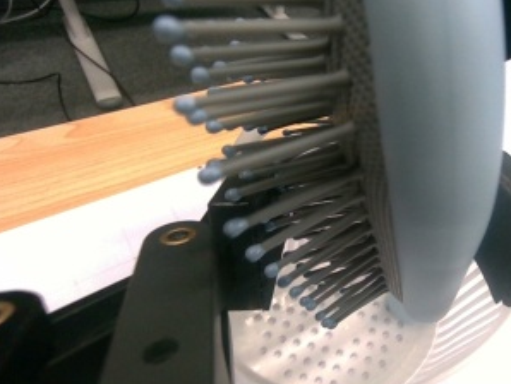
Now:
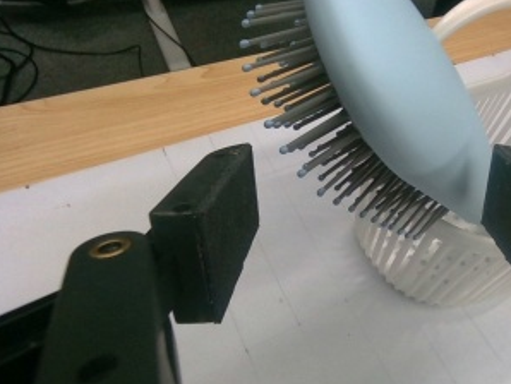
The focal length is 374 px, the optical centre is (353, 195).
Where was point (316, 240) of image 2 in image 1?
hidden
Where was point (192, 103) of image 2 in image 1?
[50, 170]
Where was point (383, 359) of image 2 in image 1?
out of view
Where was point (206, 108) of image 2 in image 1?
[67, 176]
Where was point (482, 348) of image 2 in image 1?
out of view
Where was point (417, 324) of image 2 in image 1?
out of view
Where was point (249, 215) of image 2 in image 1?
on the gripper
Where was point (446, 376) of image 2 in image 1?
out of view
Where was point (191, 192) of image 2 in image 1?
on the gripper
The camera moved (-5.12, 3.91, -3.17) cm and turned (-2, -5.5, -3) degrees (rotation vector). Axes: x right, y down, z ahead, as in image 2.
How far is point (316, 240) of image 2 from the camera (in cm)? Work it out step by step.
Same point in image 1: hidden, so can't triangulate
Depth by eye ~ 23.6 cm
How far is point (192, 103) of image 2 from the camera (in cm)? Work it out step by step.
Same point in image 1: (50, 170)
Lens distortion: small
With the camera's turn undone = (50, 170) rotated by (2, 5.5, 3) degrees = (106, 145)
Disparity in x = 106 - 192 = -86 px
Pixels from centre = 106 - 353 = -247 px
Depth = (focal length * move right - pixels from centre * move ahead) / disparity = (374 * (-5.12) - (-247) * (-3.17)) / (-86) = (-1914.88 - 782.99) / (-86) = -2697.87 / (-86) = 31.4 cm
